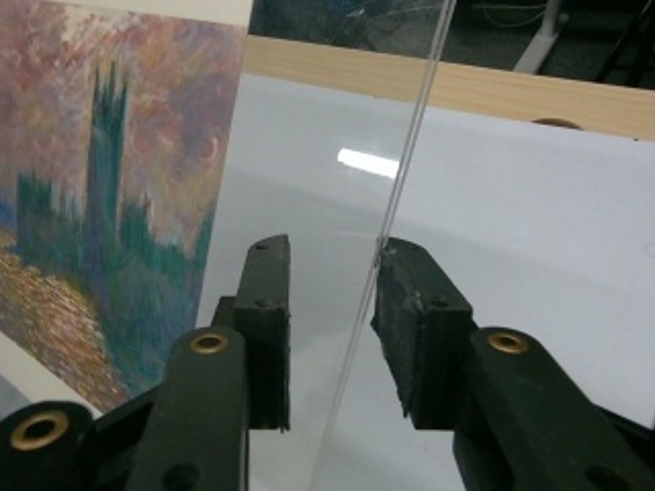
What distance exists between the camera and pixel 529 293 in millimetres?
271

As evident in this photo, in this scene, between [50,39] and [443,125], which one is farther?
[443,125]

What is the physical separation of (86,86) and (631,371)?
279 millimetres

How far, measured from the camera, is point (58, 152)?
0.509 ft

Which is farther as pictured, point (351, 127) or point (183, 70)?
point (183, 70)

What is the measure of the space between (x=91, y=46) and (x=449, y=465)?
0.761ft

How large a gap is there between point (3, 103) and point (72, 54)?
0.048 m

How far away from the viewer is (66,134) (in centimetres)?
15.2

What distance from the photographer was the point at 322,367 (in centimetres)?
9.7

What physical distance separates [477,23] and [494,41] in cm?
13.4

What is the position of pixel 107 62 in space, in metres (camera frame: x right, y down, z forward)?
(-0.068, -0.057, 0.133)

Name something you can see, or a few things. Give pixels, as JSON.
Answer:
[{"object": "pane", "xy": [396, 205]}]

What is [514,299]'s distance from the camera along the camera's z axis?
0.887ft

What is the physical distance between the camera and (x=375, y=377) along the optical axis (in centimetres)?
25.1

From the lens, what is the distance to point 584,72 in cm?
122.6

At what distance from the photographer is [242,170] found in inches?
4.29

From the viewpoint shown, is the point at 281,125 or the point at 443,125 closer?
the point at 281,125

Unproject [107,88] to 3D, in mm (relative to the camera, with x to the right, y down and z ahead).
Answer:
(-70, -50, 136)
